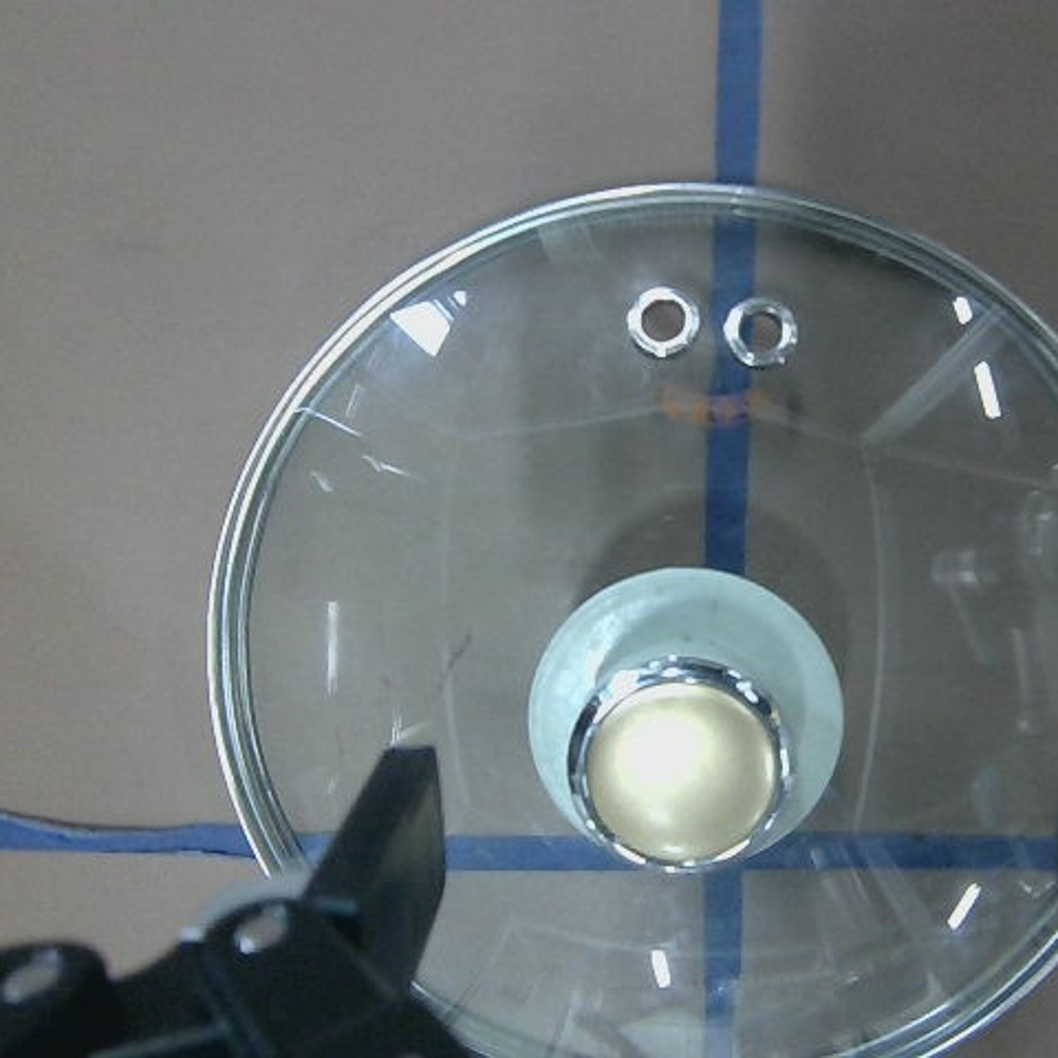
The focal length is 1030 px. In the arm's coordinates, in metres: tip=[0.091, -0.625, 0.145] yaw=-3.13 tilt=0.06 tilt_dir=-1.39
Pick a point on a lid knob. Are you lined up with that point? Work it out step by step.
Lid knob: pixel (682, 757)
Going straight down, the gripper lands at: (741, 700)
Offset right in the picture ≈ -0.011 m
Offset up in the picture ≈ -0.011 m
Picture right, in the arm's axes = (cos(yaw), sin(yaw)) = (cos(-3.13), sin(-3.13)) = (-1.000, -0.012)
Picture up, in the arm's axes = (-sin(yaw), cos(yaw)) = (0.012, -1.000)
Move = offset right × picture right + offset up × picture up = -0.011 × (-1.000, -0.012) + (-0.011) × (0.012, -1.000) = (0.011, 0.011) m
Goal = tip + move = (0.091, -0.625) + (0.011, 0.011) = (0.102, -0.614) m
Length of the move = √(0.011² + 0.011²) = 0.016 m
Lined up (within 0.02 m)? 0.016 < 0.02, so yes
